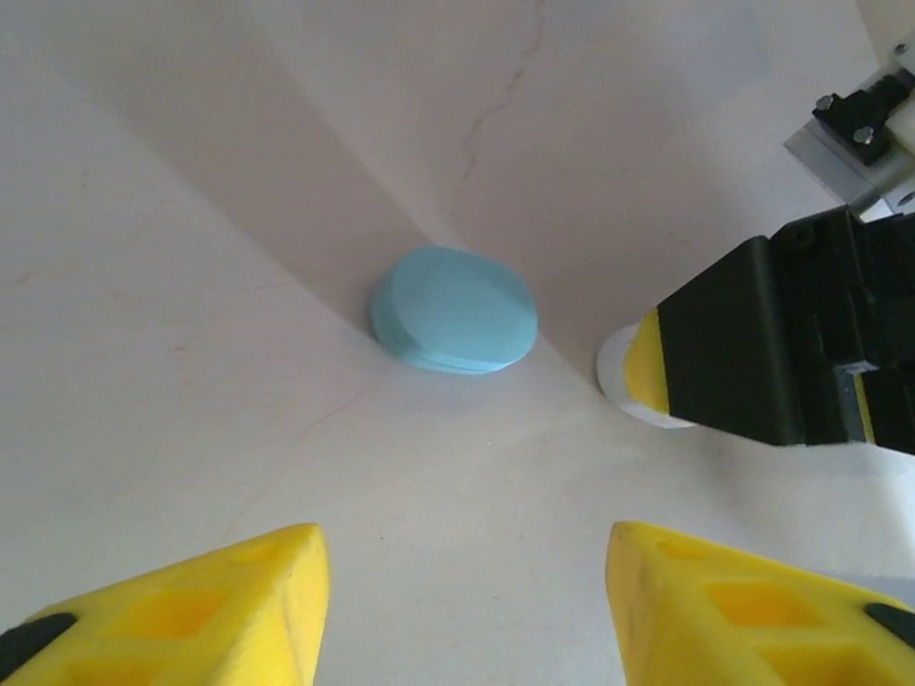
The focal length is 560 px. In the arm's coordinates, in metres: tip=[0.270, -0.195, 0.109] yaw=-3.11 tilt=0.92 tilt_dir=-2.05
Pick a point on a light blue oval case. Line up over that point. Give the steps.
Light blue oval case: pixel (452, 310)
Spot straight below the gripper: (299, 543)
Error right in the image ≈ 0.036 m
Error up in the image ≈ 0.073 m
Image right, in the arm's axes = (cos(yaw), sin(yaw)) = (cos(-3.11), sin(-3.11)) = (-1.000, -0.032)
Image up, in the arm's axes = (-sin(yaw), cos(yaw)) = (0.032, -1.000)
Move = error right × image right + error up × image up = 0.036 × (-1.000, -0.032) + 0.073 × (0.032, -1.000) = (-0.034, -0.074) m
New position = tip + move = (0.270, -0.195) + (-0.034, -0.074) = (0.236, -0.269) m
Length of the move = √((-0.034)² + (-0.074)²) = 0.081 m
Lined up to begin with (within 0.02 m)? 0.081 ≥ 0.02, so no
